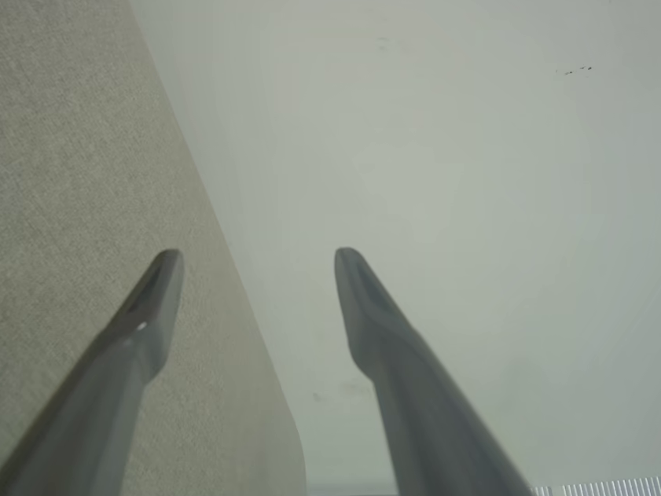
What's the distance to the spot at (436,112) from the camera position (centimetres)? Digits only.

58.8

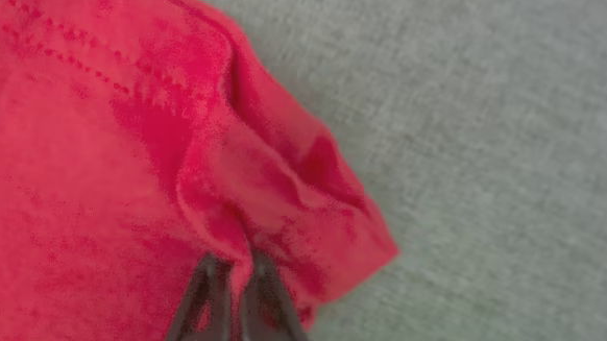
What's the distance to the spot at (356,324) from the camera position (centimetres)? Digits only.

9.6

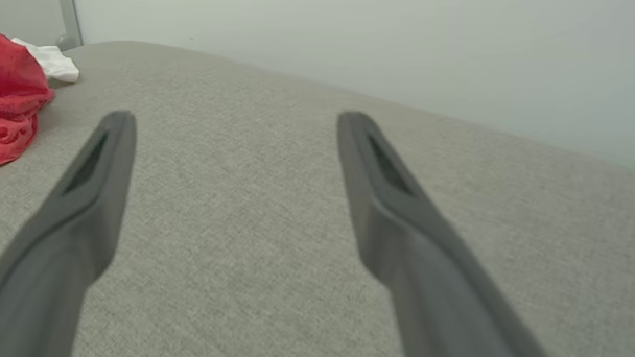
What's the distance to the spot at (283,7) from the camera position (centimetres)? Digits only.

67.6

